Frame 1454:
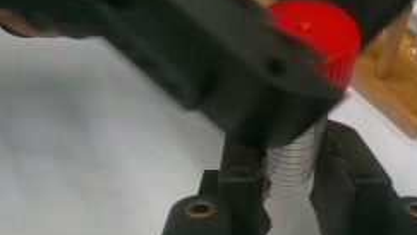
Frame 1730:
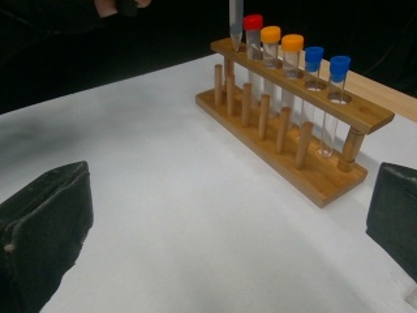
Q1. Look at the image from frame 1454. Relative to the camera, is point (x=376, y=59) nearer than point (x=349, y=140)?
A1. nope

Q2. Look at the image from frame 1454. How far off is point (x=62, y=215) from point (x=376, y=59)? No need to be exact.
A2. roughly 9 inches

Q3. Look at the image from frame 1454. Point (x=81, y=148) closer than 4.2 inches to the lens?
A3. nope

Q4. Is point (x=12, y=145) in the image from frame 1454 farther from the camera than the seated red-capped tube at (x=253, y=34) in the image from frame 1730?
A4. nope

